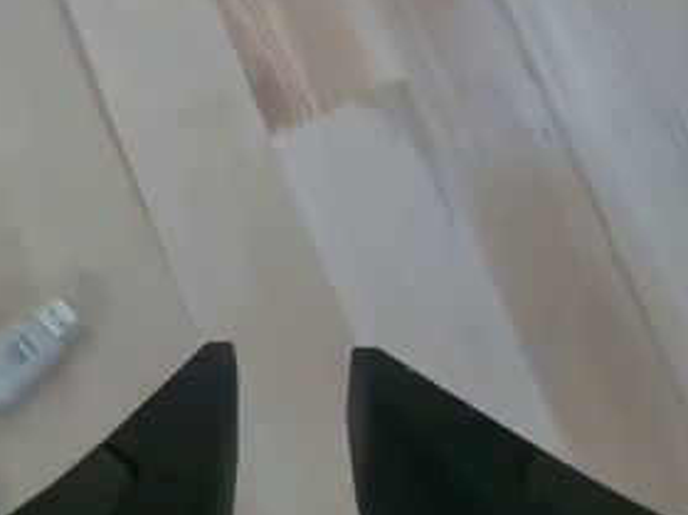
**the stiff plug at pixel (x=23, y=358) further than 20 centimetres from cam**
yes

**pixel (x=55, y=291) further than 15 centimetres from cam**
yes

**pixel (x=45, y=11) further than 9.9 centimetres from cam**
yes

**pixel (x=531, y=328) further than 50 centimetres from cam**
no

**pixel (x=450, y=70) further than 10 centimetres from cam**
yes

**pixel (x=282, y=425) further than 18 centimetres from cam**
yes

**how far pixel (x=163, y=200) from pixel (x=45, y=11)
No need to be exact. Say it as you would aloud.**
seven centimetres

